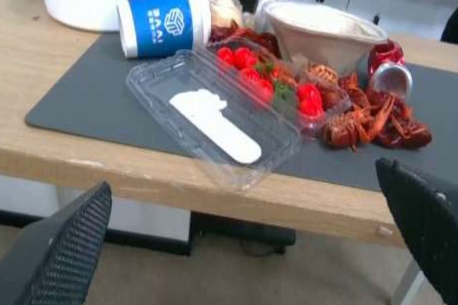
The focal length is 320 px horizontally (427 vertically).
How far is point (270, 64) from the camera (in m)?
0.401
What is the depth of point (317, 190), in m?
0.294
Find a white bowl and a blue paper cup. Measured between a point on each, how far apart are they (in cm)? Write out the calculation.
White bowl: at (334, 38), depth ≈ 43.5 cm
Blue paper cup: at (163, 22), depth ≈ 42.0 cm
Offset across the image ≈ 23.2 cm
Depth offset = 43.5 - 42.0 = 1.5 cm
Total distance = √(offset across the image² + depth offset²) = √(23.2² + 1.5²) = 23.2 cm
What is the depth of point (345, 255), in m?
1.327
